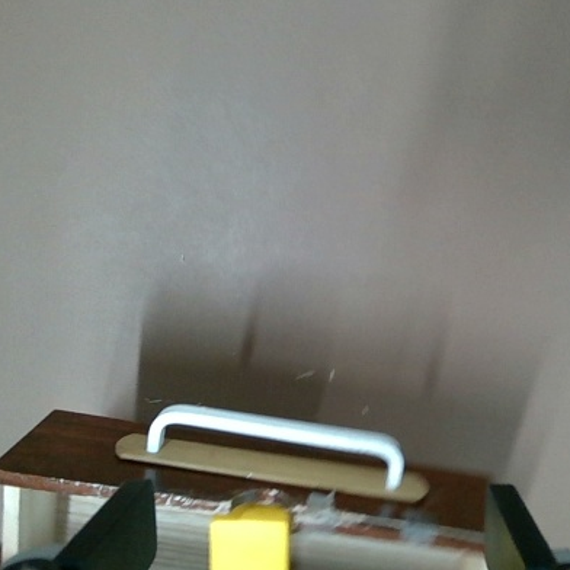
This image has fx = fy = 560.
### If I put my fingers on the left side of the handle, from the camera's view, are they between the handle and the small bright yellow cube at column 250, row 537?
yes

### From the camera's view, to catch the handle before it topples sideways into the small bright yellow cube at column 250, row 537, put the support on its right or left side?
left

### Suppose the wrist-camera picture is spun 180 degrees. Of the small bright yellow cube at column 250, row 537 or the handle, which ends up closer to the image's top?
the small bright yellow cube

